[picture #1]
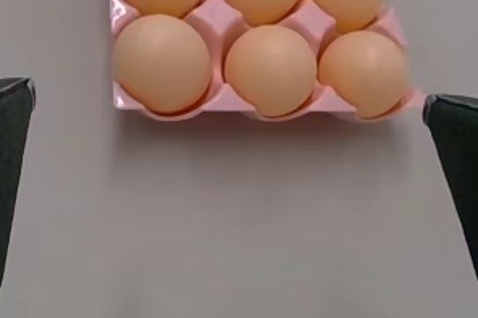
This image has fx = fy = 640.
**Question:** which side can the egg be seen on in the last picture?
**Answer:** left

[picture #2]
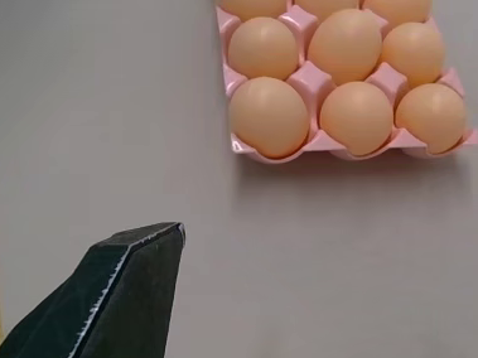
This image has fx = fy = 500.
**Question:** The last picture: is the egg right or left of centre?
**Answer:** right

